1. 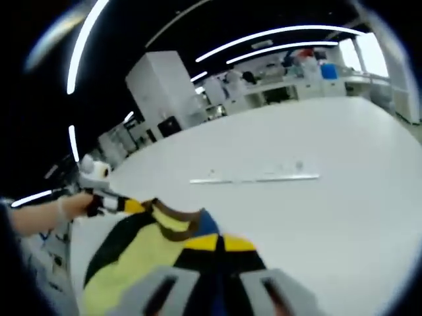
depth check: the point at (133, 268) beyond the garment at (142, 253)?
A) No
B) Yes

A

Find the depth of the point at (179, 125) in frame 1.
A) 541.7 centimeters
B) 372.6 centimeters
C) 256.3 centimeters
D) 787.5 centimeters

C

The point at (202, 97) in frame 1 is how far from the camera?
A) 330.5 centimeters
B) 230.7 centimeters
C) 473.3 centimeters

B

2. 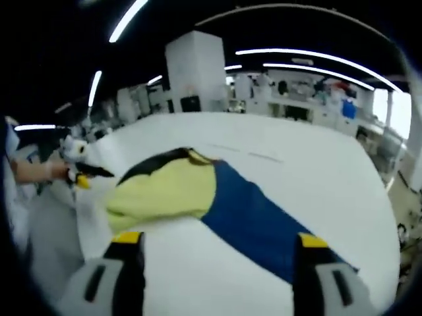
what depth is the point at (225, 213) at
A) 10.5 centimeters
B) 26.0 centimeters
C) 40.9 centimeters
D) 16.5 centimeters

B

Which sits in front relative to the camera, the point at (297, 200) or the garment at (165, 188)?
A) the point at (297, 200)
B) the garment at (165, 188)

A

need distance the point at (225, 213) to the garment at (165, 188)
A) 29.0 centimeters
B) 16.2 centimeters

B

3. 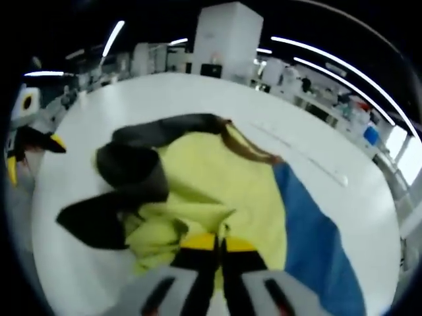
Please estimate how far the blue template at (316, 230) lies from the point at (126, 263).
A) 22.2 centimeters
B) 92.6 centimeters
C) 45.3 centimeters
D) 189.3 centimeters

A

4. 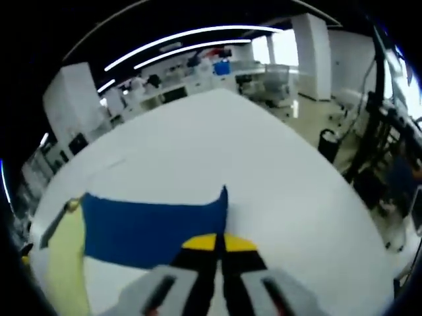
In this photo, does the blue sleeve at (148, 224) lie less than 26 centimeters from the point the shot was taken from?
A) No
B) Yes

B

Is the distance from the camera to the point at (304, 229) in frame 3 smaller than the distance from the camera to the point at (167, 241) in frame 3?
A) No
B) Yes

A

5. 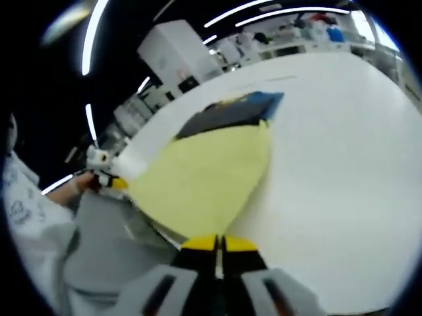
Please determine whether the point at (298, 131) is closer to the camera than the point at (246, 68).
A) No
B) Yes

B

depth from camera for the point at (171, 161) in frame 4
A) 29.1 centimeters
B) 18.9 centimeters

A

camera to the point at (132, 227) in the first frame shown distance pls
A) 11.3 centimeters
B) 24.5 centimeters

B

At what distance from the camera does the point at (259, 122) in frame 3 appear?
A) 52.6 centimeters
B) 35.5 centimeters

B

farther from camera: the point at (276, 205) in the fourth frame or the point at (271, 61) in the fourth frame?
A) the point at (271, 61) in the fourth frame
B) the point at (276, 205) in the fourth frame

A

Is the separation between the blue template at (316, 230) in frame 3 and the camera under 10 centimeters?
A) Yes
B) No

B

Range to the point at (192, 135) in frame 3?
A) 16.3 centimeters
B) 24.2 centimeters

B

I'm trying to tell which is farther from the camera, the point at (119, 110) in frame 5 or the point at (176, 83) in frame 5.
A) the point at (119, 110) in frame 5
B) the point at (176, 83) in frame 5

A

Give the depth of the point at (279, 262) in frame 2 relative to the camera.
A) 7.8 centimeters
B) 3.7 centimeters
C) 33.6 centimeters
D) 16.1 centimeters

D

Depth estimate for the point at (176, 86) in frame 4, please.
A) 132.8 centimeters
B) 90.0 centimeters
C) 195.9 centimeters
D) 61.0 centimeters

C

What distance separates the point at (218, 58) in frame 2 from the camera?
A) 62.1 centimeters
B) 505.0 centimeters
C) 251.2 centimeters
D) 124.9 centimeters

C

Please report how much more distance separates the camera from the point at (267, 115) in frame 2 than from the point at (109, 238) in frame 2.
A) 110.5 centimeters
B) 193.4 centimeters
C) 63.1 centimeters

B

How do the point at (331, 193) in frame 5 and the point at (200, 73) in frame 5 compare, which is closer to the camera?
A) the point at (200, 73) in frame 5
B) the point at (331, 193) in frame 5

B

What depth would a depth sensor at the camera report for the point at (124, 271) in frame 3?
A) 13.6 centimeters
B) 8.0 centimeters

B

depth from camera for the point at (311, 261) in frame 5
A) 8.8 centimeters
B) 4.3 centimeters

A

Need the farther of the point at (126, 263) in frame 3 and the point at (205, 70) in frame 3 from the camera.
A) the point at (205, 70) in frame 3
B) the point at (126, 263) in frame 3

A

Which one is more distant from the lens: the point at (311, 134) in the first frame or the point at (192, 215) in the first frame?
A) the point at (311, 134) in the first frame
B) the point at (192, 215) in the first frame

A

